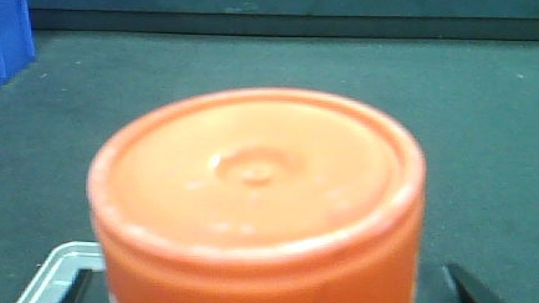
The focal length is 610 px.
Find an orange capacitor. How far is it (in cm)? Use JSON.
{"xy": [257, 260], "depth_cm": 6.7}
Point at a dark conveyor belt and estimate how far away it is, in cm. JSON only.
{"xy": [508, 148], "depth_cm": 74.2}
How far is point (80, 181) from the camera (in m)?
0.690
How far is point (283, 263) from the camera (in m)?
0.067
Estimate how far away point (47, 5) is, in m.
1.189
